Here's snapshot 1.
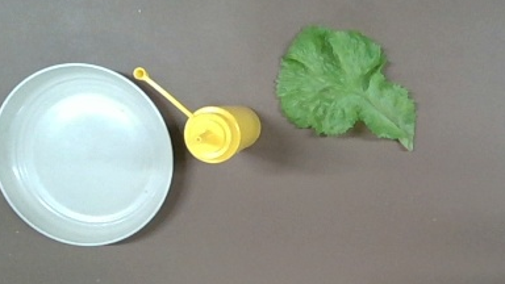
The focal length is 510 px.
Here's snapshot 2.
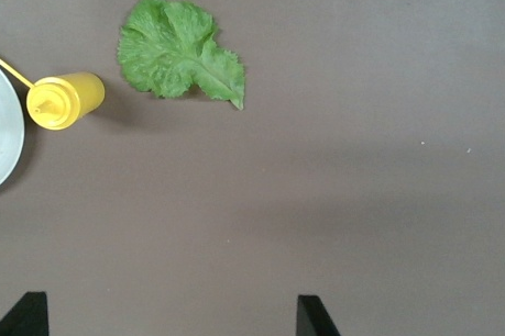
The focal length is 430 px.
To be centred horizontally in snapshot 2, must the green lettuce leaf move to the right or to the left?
right

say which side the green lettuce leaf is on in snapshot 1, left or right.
right

